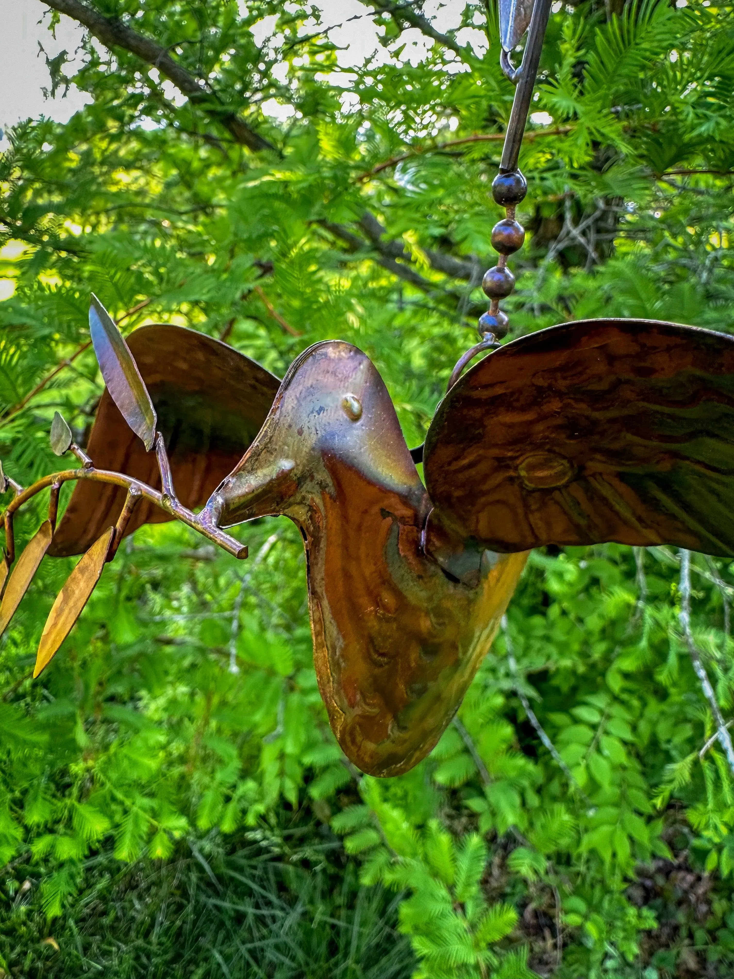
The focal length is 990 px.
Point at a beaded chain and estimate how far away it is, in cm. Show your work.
Position in the image: (504, 246)
Opposite edges: (488, 338), (516, 169)
Span in the image = √((516 - 488)² + (338 - 169)²) = 171 px
Actual span ≈ 6.7 cm
Depth = focal length · actual span / span in the image = 990 · 6.7 / 171 = 38.8 cm
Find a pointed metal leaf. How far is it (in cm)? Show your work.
Position in the image: (122, 373)
Opposite edges: (93, 293), (152, 445)
Span in the image = √((152 - 93)² + (445 - 293)²) = 163 px
Actual span ≈ 5.4 cm
Depth = focal length · actual span / span in the image = 990 · 5.4 / 163 = 32.8 cm
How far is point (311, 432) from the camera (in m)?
0.324
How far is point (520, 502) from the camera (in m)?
0.314
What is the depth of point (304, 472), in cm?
32.1
